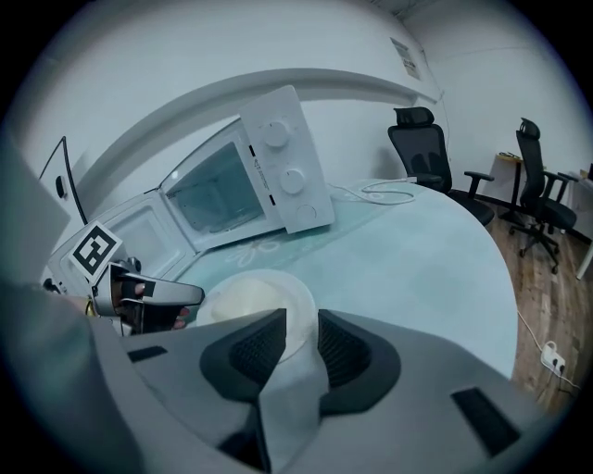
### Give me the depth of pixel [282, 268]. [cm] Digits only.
21.7

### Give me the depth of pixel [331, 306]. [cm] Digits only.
13.2

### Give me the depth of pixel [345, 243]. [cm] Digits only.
21.7

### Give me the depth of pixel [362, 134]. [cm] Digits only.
89.9

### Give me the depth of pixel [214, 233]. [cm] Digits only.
37.7

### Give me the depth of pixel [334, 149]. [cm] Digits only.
87.5

